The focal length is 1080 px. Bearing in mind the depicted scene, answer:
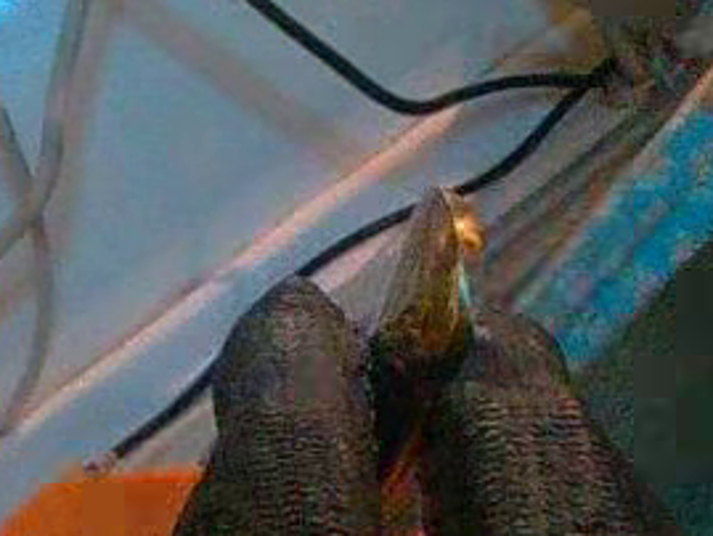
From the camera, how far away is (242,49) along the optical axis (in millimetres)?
452

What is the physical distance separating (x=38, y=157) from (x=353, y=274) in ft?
0.463

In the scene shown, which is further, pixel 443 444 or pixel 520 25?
pixel 520 25

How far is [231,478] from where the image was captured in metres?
0.071

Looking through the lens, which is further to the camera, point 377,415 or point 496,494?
point 377,415

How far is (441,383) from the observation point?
86mm

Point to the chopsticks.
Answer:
[679, 192]

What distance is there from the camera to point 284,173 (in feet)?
1.540

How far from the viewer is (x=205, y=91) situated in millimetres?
449

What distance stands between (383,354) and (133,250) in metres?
0.372

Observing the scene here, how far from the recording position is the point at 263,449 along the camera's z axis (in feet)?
0.234

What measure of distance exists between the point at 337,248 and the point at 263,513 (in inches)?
15.92

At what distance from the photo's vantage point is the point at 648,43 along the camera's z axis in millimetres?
450

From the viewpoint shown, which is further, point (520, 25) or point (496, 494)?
point (520, 25)

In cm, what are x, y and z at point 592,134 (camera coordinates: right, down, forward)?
(10.1, -5.7, 46.8)

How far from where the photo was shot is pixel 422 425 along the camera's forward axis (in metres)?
0.088

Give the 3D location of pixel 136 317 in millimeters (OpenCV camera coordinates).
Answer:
(-95, 22, 457)

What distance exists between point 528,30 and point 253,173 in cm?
14.5
